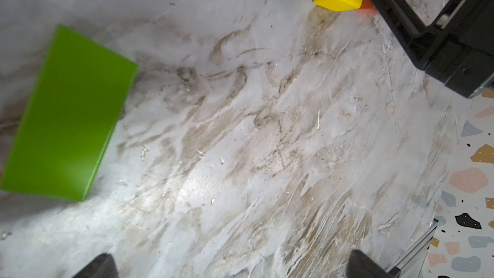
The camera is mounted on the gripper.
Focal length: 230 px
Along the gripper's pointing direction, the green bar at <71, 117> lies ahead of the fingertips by 19 mm.
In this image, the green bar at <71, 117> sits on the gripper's left.
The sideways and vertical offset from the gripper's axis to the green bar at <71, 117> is 61 mm to the left and 52 mm up.
